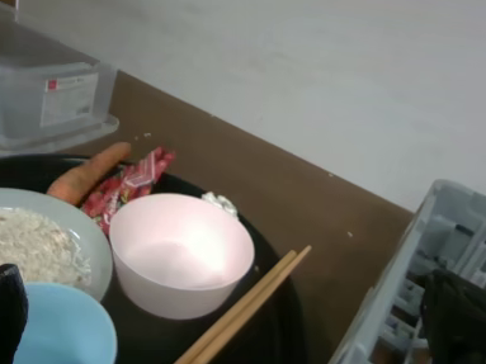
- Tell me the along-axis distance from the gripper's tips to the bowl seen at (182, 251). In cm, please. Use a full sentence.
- Ignoring sideways offset, the bowl seen at (182, 251) is ahead of the fingertips along the gripper's pointing direction by 23.7 cm.
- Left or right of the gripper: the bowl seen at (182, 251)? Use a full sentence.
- With the gripper as reference, the bowl seen at (182, 251) sits to the left.
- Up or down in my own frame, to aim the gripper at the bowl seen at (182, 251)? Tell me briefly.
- Move the gripper down.
